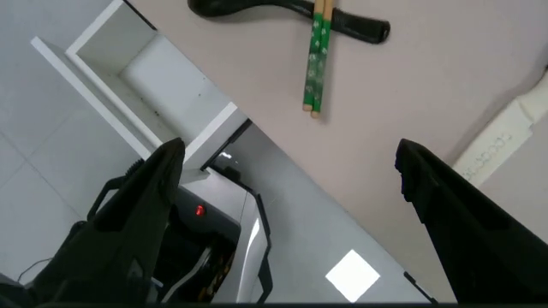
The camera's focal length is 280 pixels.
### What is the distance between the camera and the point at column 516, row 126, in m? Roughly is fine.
0.22 m

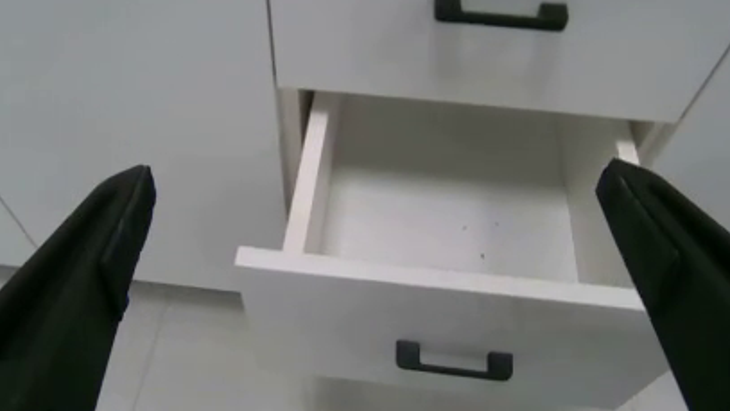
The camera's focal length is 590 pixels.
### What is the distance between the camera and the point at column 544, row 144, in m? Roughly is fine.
0.75 m

